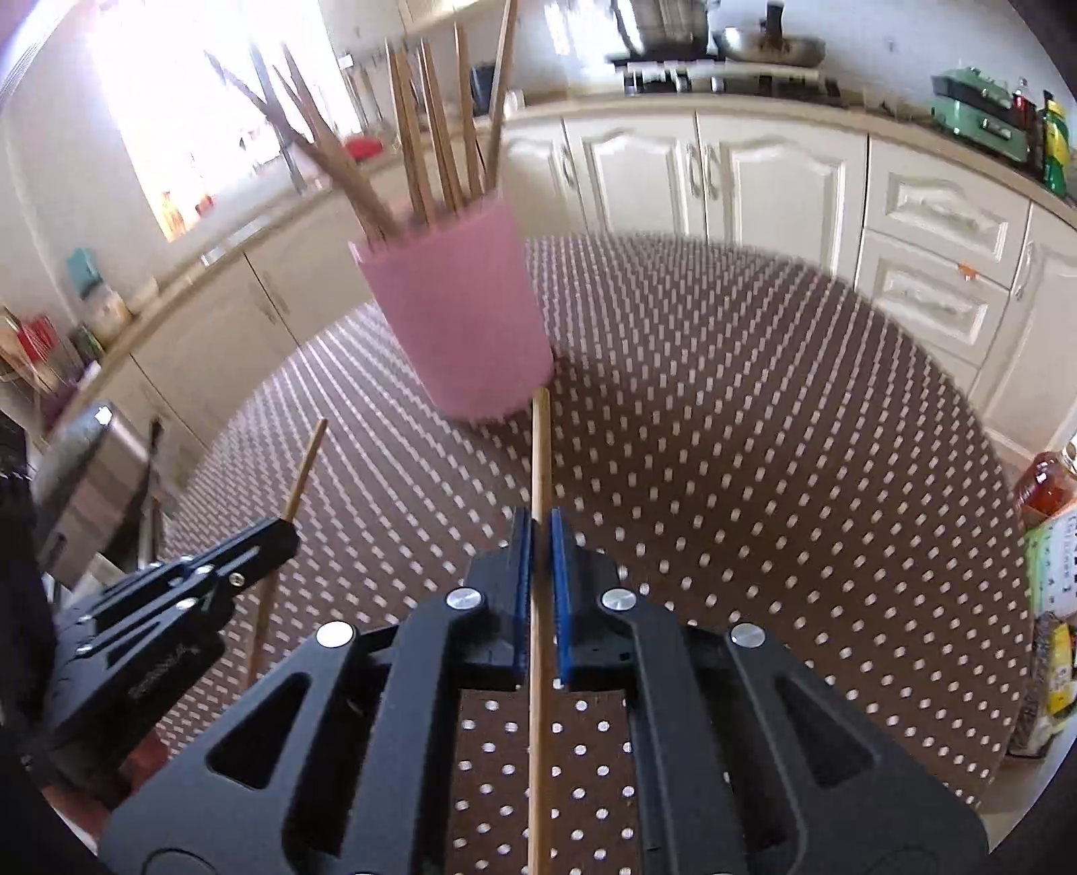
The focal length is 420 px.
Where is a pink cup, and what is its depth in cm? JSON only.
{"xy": [450, 287], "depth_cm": 17.5}
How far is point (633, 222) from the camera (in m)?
1.099
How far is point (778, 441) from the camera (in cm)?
17.6
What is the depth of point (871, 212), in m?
0.593
